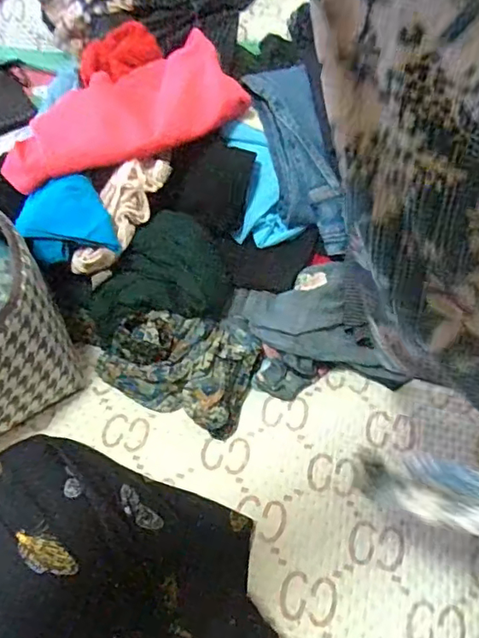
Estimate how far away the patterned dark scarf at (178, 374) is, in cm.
66.7
